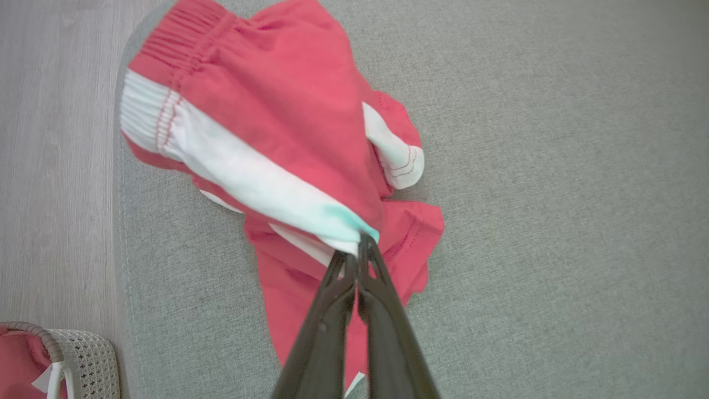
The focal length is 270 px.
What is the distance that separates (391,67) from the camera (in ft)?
0.81

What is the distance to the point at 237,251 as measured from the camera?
186 mm

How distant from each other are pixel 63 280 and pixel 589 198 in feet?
2.44

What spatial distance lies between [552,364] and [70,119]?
86.7cm

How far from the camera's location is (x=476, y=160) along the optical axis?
227 millimetres

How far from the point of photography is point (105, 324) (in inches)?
17.82

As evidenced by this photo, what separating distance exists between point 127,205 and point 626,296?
373 millimetres

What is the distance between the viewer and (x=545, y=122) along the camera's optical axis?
233mm

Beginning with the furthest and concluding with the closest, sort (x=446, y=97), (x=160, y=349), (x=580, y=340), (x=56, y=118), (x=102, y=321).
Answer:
(x=56, y=118)
(x=102, y=321)
(x=446, y=97)
(x=580, y=340)
(x=160, y=349)

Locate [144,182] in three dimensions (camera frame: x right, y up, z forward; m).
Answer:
(-0.151, 0.014, 0.199)

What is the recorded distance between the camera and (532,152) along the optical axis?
229 mm

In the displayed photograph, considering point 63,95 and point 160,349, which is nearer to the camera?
point 160,349

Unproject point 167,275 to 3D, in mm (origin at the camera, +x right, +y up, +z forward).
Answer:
(-119, -48, 178)

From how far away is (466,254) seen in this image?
205mm

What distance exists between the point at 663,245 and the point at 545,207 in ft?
0.36

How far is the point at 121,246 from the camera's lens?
0.19m

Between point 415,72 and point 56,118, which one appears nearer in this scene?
point 415,72

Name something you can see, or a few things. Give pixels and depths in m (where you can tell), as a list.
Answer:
- basket (83, 354)
- shorts (277, 99)
- seat (554, 167): 0.226 m
